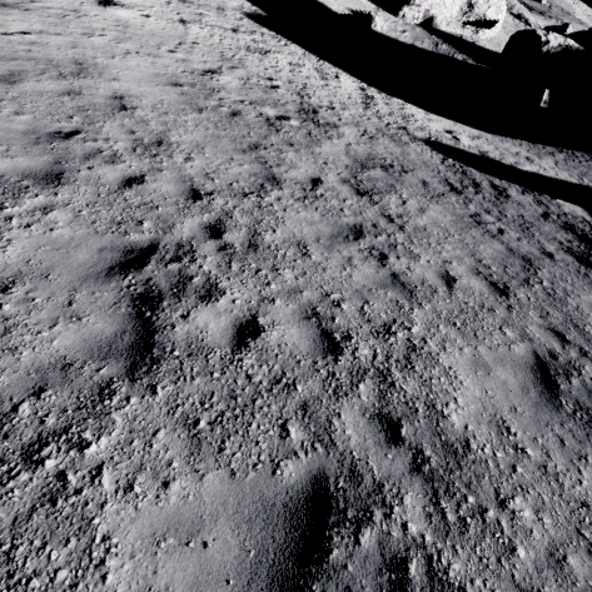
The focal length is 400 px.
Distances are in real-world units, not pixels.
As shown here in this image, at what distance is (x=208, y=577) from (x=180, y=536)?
36 centimetres

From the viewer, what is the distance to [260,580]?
108 inches

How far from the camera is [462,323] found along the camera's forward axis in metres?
6.01

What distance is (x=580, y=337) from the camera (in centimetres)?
641

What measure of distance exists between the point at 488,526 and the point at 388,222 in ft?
21.4

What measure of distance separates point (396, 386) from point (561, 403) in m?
2.33

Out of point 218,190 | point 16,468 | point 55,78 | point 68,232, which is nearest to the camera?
point 16,468

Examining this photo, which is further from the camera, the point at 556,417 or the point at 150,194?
the point at 150,194

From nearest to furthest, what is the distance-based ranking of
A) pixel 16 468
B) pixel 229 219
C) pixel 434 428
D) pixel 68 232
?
pixel 16 468
pixel 434 428
pixel 68 232
pixel 229 219

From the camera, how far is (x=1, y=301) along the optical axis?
4464mm

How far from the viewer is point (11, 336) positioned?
162 inches

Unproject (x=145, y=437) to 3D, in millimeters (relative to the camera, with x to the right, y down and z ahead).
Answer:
(-1305, 1245, 3487)

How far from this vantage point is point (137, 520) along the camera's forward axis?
9.61ft

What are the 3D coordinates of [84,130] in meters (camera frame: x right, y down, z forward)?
(-4.14, -3.22, 8.41)

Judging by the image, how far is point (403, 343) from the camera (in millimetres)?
5266

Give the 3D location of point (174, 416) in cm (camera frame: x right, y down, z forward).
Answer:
(-112, 113, 371)

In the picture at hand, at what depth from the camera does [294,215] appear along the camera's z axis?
7.81 metres

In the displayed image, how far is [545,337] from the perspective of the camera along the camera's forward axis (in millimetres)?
6204

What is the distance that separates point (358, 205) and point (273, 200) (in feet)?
6.77

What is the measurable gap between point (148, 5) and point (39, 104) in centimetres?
1224

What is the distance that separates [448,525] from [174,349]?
10.5ft

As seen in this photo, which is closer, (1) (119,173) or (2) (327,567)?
(2) (327,567)

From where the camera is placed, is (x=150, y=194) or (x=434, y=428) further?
(x=150, y=194)
